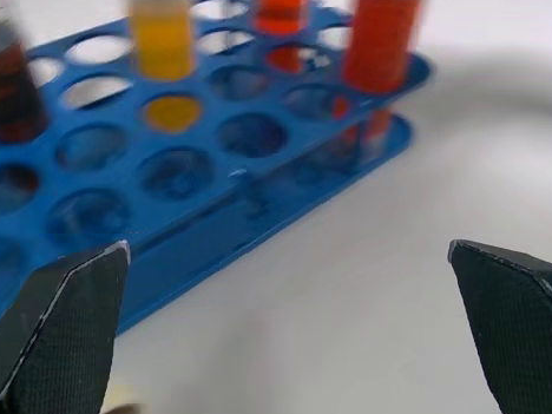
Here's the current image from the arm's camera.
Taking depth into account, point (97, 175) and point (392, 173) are 14.2 cm apart.
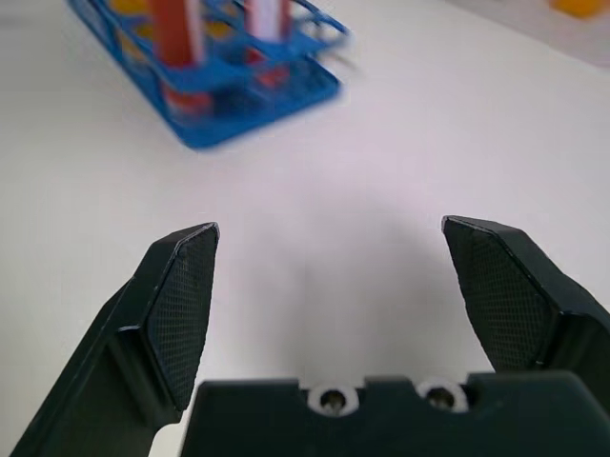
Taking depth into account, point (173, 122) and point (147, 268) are 19.9 cm apart.
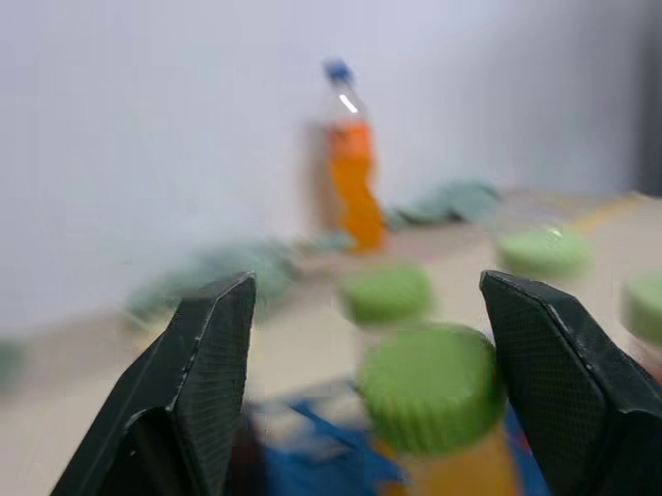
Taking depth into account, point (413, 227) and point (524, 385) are 59.1 cm apart.
